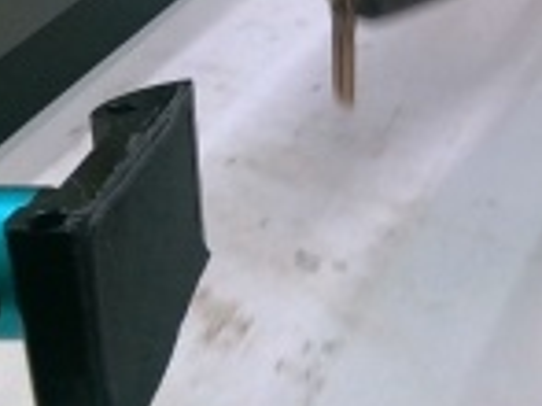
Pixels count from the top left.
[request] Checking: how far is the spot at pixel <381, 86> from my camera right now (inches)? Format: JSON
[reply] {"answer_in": 11.6}
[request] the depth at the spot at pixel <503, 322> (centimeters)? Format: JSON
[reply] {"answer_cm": 21.6}
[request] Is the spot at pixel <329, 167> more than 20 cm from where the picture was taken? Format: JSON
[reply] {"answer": true}
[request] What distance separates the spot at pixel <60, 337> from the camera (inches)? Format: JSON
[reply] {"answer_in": 3.2}
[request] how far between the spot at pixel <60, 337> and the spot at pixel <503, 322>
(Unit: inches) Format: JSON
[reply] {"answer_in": 6.3}
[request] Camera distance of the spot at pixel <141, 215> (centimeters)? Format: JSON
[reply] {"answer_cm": 9.1}
